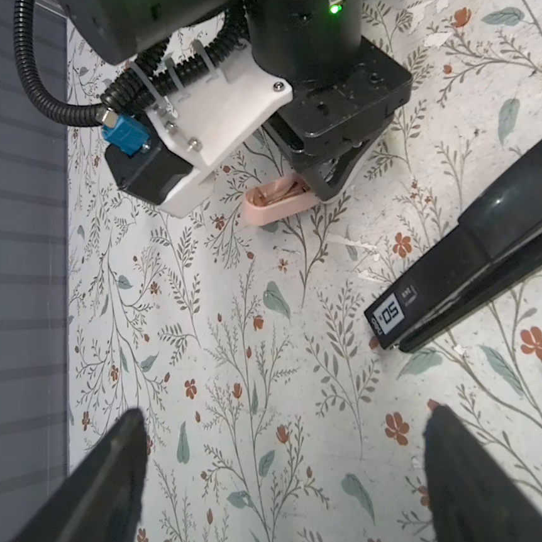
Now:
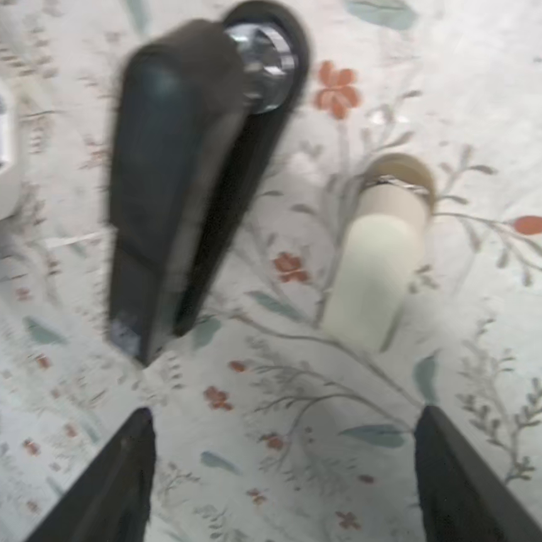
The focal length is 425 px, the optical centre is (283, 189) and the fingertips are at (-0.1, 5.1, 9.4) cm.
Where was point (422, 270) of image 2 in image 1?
out of view
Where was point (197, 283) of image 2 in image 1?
[448, 314]
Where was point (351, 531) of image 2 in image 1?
out of view
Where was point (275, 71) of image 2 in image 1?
out of view
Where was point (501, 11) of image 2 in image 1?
out of view
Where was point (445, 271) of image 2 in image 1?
out of view
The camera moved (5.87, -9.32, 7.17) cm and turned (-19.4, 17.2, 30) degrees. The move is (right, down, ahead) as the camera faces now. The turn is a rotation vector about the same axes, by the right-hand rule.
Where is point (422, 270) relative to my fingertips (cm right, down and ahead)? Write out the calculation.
Same point in image 1: out of view, so can't triangulate
Depth by eye ≈ 16.3 cm
Right of the camera ≈ 5.3 cm
Down from the camera ≈ 2.9 cm
From the fingertips = (right, down, depth) − fingertips = (5.3, 2.9, 16.3) − (-0.1, 5.1, 9.4) = (5.4, -2.2, 6.9) cm
Between the fingers? no
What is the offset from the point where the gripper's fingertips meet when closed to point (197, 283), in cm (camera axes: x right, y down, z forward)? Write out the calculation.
Same point in image 1: (448, 314)
Lens distortion: small
With the camera's turn undone = (448, 314) rotated by (19.4, -17.2, -30) degrees = (317, 109)
Parallax in y = 109 − 283 = -174 px
Pixels from centre = 109 − 189 = -80 px
Depth = (focal length × move down − pixels from centre × move ahead) / parallax = (425 × (-9.32) − (-80) × 7.17) / (-174) = (-3961 − (-573.6)) / (-174) = -3387.4 / (-174) = 19.5 cm
Right of the camera ≈ -4.0 cm
Down from the camera ≈ 4.0 cm
From the fingertips = (right, down, depth) − fingertips = (-4.0, 4.0, 19.5) − (-0.1, 5.1, 9.4) = (-3.9, -1.1, 10.1) cm
Between the fingers? no
